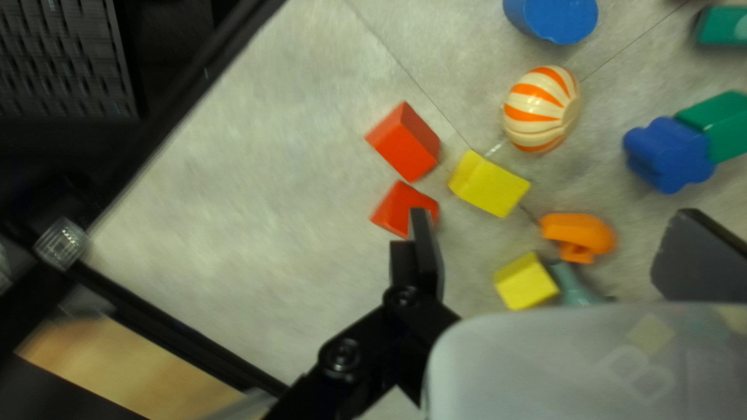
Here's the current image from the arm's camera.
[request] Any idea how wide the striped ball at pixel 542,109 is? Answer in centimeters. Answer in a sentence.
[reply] Side to side, the width of the striped ball at pixel 542,109 is about 4.3 cm.
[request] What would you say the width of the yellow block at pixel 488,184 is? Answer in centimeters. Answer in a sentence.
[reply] Width-wise, the yellow block at pixel 488,184 comes in at 3.2 cm.
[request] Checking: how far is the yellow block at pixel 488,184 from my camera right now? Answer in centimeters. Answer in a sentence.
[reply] The yellow block at pixel 488,184 has a depth from the camera of 28.9 cm.
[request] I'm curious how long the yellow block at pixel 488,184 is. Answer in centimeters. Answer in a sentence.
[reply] Measured end to end, the yellow block at pixel 488,184 is approximately 5.0 cm.
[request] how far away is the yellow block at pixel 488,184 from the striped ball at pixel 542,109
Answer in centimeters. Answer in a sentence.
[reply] The striped ball at pixel 542,109 and the yellow block at pixel 488,184 are 6.2 cm apart.
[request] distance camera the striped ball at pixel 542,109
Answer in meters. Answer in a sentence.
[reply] The z-distance from the camera to the striped ball at pixel 542,109 is 0.250 m.
